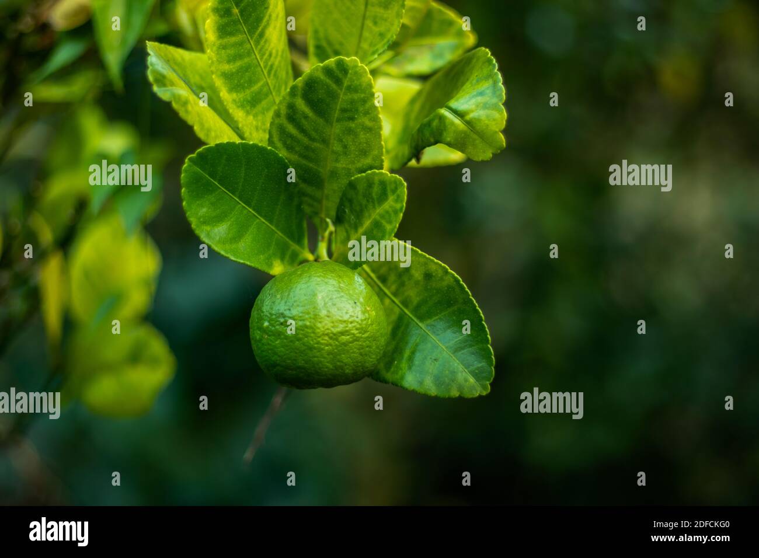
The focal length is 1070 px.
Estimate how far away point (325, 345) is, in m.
0.374
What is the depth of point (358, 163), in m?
0.387
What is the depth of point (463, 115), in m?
0.371
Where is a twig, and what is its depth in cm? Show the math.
Pixel: (265, 423)
Opposite edges: (244, 462), (285, 387)
Size in the image = sqrt((285 - 244)**2 + (462 - 387)**2) = 85 px
Physical size ~ 3.8 cm
Depth = focal length * physical size / size in the image = 1070 * 3.8 / 85 = 47.8 cm
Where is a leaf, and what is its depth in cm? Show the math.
Pixel: (328, 133)
Opposite edges: (317, 227), (338, 57)
Size in the image = sqrt((338 - 317)**2 + (227 - 57)**2) = 171 px
Physical size ~ 6.1 cm
Depth = focal length * physical size / size in the image = 1070 * 6.1 / 171 = 38.2 cm
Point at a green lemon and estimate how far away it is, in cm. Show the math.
Pixel: (317, 327)
Opposite edges: (250, 330), (386, 323)
Size in the image = sqrt((386 - 250)**2 + (330 - 323)**2) = 136 px
Physical size ~ 4.8 cm
Depth = focal length * physical size / size in the image = 1070 * 4.8 / 136 = 37.8 cm
